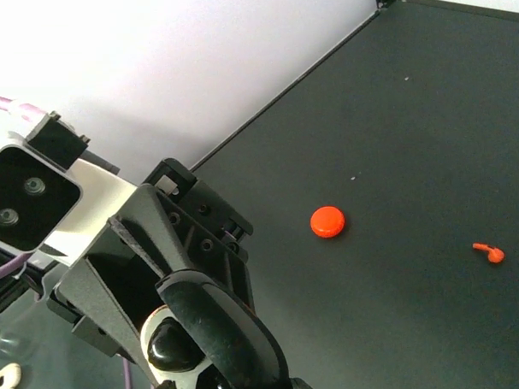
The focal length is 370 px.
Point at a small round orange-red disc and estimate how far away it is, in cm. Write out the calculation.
Position in the image: (327, 218)
Opposite edges: (310, 221), (345, 221)
Apparent size = 345 - 310 = 35 px
True size ≈ 4.9 cm
Depth = focal length · true size / apparent size = 370 · 4.9 / 35 = 51.8 cm
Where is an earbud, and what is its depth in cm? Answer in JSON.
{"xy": [496, 255], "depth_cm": 42.4}
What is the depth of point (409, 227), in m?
0.500
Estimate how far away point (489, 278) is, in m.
0.423
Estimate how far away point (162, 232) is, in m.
0.149
